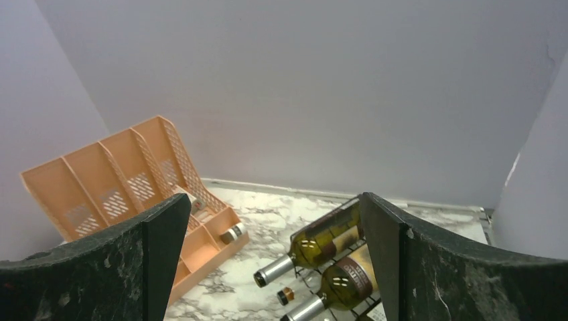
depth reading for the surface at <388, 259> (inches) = 4
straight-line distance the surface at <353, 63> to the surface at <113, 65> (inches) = 26
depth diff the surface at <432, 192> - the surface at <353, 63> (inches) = 6
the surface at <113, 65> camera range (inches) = 32
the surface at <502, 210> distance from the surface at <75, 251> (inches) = 35
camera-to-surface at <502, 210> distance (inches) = 29
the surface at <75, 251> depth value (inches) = 3
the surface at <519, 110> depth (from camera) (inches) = 24
